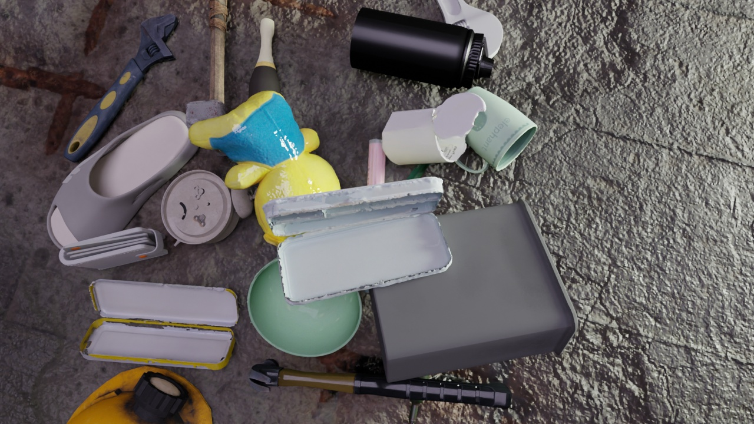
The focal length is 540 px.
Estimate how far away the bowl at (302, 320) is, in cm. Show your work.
Edge pixels: (248, 291), (355, 334)
Real size across the line of sight ≈ 15.5 cm
Size in the image = sqrt((355 - 248)^2 + (334 - 291)^2) = 115 px
Depth = focal length * real size / size in the image = 540 * 15.5 / 115 = 72.8 cm
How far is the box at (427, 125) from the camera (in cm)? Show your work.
Edge pixels: (381, 138), (486, 108)
Real size across the line of sight ≈ 14.6 cm
Size in the image = sqrt((486 - 381)^2 + (138 - 108)^2) = 109 px
Depth = focal length * real size / size in the image = 540 * 14.6 / 109 = 72.3 cm
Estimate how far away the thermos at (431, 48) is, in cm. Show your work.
Edge pixels: (350, 37), (493, 63)
Real size across the line of sight ≈ 20.8 cm
Size in the image = sqrt((493 - 350)^2 + (63 - 37)^2) = 145 px
Depth = focal length * real size / size in the image = 540 * 20.8 / 145 = 77.5 cm
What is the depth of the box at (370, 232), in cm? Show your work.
Edge pixels: (277, 254), (442, 230)
Real size across the line of sight ≈ 19.2 cm
Size in the image = sqrt((442 - 277)^2 + (254 - 230)^2) = 167 px
Depth = focal length * real size / size in the image = 540 * 19.2 / 167 = 62.1 cm
